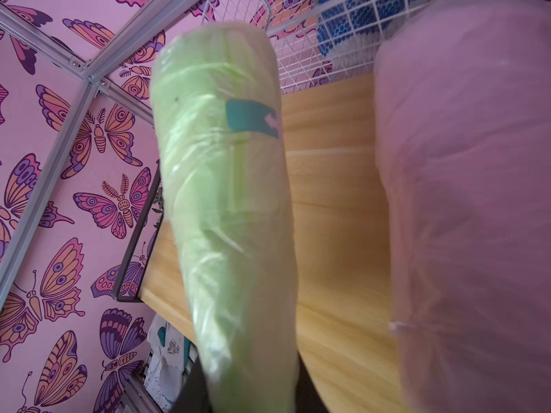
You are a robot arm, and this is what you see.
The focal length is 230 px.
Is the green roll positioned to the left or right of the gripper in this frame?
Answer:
left
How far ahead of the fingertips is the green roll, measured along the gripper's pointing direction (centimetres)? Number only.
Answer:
2.2
